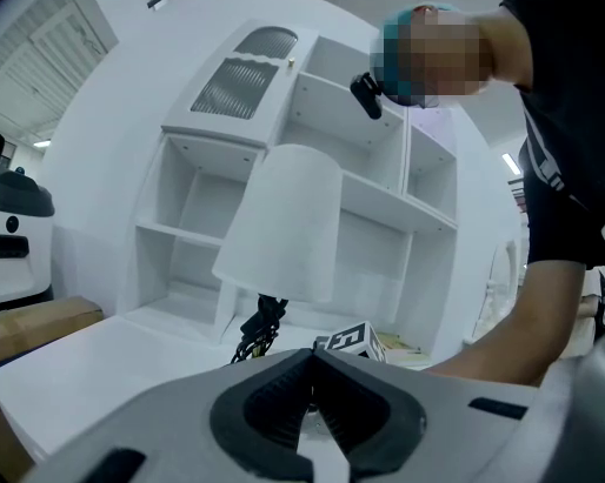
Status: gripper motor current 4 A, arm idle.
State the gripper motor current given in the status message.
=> 4 A
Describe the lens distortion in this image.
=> Strong wide-angle, fisheye-like curving.
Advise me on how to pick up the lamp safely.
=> Grip its base or stem, not the shade.
How far is point <199, 300> from where the picture was taken?
=> 56.6 centimetres
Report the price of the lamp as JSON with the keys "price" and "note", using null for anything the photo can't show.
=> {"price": null, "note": "The photo can't show what the lamp cost."}
Find the depth of the shade at <280, 229>.
=> 17.6 centimetres
